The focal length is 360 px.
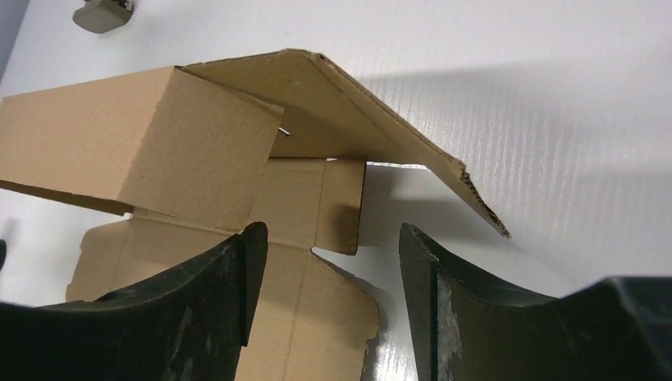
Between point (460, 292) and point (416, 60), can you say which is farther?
point (416, 60)

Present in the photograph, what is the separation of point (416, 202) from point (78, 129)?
0.143 m

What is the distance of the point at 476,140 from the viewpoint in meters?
0.157

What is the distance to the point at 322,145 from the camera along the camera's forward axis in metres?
0.170

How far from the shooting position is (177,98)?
0.374 ft

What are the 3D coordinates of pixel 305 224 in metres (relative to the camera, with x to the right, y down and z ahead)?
(-0.016, 0.018, 0.193)

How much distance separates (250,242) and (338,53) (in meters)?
0.133

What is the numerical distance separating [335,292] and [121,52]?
33.0 cm

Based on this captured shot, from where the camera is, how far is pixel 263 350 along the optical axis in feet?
0.617

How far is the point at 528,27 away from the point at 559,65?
0.024m

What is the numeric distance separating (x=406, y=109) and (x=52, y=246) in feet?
1.130

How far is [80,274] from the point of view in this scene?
0.294 m

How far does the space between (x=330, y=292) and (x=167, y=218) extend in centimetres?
14.4

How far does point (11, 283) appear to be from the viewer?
354 mm

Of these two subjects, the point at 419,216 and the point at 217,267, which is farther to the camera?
the point at 419,216

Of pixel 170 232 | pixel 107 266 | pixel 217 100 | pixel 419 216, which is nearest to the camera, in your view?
pixel 217 100

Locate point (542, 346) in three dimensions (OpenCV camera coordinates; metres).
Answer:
(0.027, 0.020, 0.045)

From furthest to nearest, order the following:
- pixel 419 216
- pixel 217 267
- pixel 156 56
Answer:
pixel 156 56 > pixel 419 216 > pixel 217 267

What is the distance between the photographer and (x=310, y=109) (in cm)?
12.4

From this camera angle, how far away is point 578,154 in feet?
0.444

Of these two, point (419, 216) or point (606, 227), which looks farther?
point (419, 216)

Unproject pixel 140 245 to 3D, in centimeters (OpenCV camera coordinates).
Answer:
(-14.3, 4.1, 26.3)

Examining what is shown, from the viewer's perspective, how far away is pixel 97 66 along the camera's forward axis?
36.9 centimetres
